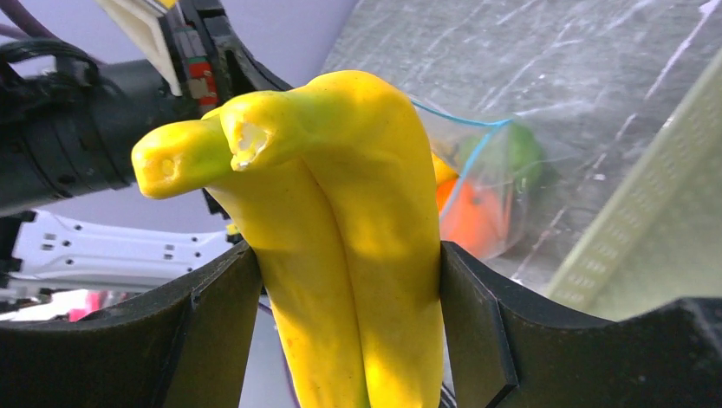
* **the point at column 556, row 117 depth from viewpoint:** 37 centimeters
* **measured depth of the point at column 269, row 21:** 62 centimeters
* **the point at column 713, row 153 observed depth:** 28 centimeters
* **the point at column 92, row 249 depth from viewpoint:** 39 centimeters
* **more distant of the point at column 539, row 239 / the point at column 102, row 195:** the point at column 102, row 195
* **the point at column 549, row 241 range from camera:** 35 centimeters
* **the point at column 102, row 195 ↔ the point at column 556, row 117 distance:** 68 centimeters
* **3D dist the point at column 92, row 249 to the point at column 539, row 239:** 45 centimeters
